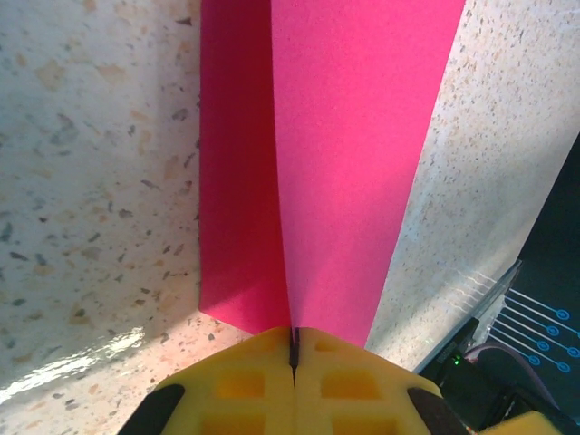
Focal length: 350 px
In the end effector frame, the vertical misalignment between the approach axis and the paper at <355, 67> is 6.5 cm up.
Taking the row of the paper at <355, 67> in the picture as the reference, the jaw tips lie below it.
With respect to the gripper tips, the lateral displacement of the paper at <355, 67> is 1.7 cm right.
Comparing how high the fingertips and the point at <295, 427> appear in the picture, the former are higher.
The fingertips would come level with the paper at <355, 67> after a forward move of 4.0 cm.
